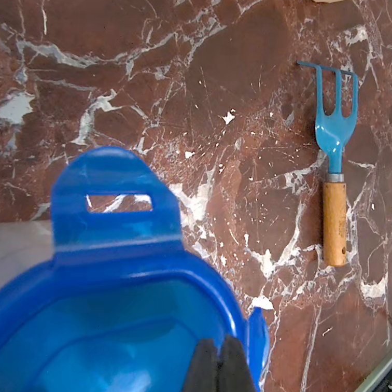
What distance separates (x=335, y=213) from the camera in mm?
346

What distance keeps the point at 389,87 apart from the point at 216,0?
29.2cm

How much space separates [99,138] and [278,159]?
17.0 cm

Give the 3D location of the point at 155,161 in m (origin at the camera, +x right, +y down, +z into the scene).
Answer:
(-0.028, -0.025, 0.253)

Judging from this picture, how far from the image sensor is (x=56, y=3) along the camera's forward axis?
210 mm

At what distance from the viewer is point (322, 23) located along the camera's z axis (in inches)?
13.89

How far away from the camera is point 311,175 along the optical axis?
353 mm

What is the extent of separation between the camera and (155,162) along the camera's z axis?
25.3cm

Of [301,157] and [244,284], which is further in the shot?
[301,157]

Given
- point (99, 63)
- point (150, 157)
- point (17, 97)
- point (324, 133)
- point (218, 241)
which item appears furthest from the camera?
point (324, 133)

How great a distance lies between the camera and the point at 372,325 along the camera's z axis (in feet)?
1.408

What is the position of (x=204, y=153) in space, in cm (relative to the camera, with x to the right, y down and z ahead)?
(0.7, -3.3, 27.7)

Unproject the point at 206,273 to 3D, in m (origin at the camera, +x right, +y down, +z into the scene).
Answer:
(0.003, 0.020, 0.100)

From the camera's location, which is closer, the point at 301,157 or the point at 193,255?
the point at 193,255

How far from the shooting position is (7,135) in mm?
202

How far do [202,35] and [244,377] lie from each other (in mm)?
246

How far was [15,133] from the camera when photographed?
0.669ft

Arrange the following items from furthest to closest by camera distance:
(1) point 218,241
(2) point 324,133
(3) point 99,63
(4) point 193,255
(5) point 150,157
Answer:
(2) point 324,133 > (1) point 218,241 > (5) point 150,157 > (3) point 99,63 > (4) point 193,255

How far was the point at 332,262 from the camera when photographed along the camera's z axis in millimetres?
354

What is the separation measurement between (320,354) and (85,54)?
345 millimetres

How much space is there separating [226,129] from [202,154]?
32mm

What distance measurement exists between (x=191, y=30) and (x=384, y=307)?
1.297ft

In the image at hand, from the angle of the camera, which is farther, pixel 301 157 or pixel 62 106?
pixel 301 157
